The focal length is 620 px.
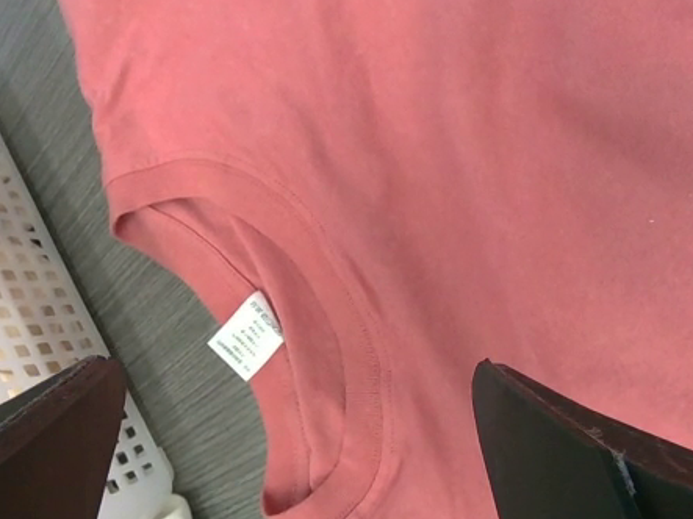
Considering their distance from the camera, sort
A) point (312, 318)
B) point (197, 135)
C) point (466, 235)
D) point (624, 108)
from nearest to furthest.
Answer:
point (624, 108), point (466, 235), point (312, 318), point (197, 135)

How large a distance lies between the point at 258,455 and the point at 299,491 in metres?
0.03

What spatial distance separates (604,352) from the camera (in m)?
0.21

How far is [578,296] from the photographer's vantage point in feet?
0.70

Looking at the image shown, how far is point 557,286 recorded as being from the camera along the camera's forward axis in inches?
8.47

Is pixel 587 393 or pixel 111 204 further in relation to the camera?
pixel 111 204

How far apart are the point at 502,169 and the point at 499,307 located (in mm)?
49

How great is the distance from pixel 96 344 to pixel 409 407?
0.572ft

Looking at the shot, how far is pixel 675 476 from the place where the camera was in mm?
79

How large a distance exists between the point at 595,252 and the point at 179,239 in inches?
7.26

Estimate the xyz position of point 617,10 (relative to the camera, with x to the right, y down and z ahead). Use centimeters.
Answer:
(8.4, -7.8, 20.1)

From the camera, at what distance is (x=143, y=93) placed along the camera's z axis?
0.30m

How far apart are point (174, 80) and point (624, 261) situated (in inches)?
8.28

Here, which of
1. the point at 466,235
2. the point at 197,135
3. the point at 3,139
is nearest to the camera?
the point at 466,235

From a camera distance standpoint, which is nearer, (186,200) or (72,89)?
(186,200)

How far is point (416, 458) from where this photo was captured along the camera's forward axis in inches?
9.66

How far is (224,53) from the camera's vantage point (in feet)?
0.91

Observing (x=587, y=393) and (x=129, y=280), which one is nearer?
(x=587, y=393)

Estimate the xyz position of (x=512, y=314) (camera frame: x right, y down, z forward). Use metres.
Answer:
(0.059, 0.020, 0.223)

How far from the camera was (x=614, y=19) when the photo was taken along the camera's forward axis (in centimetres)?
20.1

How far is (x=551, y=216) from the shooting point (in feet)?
0.70

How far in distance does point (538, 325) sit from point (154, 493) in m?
0.20

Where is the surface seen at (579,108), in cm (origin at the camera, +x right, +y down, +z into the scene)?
(7.6, -4.9, 20.8)
